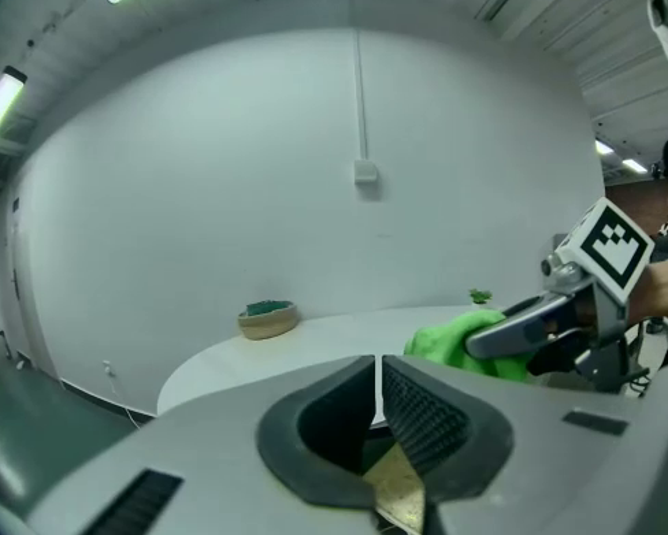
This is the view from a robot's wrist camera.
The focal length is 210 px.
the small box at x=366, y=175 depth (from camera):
29.7 inches
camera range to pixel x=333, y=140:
30.7 inches
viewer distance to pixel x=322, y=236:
33.0 inches
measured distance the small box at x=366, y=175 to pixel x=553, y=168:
46.4 inches
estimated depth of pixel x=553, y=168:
28.2 inches
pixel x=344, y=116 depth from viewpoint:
30.0 inches
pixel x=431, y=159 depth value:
30.2 inches
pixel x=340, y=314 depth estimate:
34.6 inches
